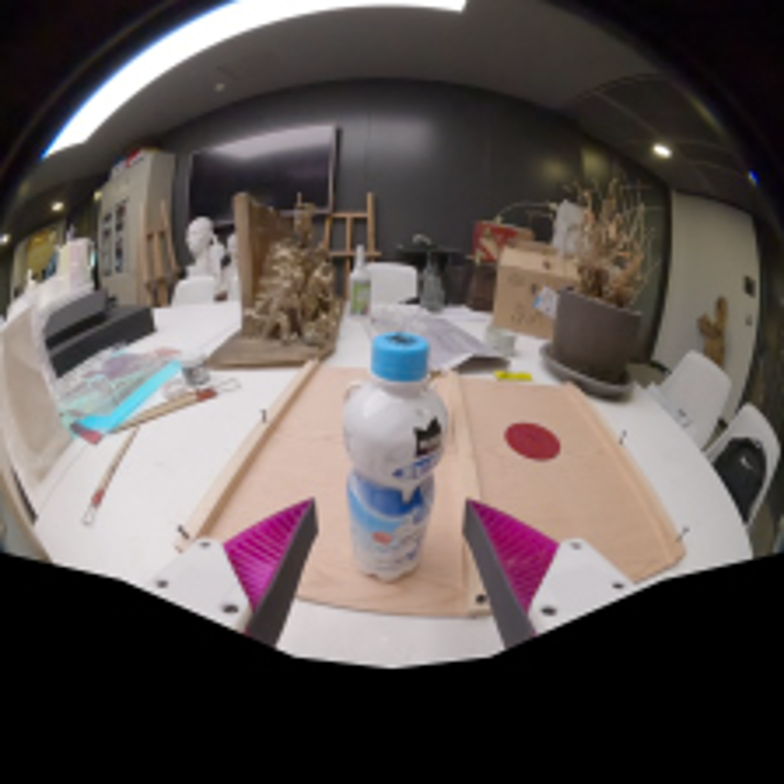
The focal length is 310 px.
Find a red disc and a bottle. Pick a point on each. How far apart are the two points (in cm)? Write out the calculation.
Red disc: pixel (533, 442), depth ≈ 42.3 cm
Bottle: pixel (397, 425), depth ≈ 15.4 cm
Offset in the image plane ≈ 21.8 cm
Depth offset = 42.3 - 15.4 = 26.9 cm
Straight-line distance = √(offset in the image plane² + depth offset²) = √(21.8² + 26.9²) = 34.6 cm
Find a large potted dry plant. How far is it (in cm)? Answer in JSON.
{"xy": [596, 323], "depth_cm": 52.8}
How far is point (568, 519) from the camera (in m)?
0.290
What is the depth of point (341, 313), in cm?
95.7
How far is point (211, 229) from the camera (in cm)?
199.3
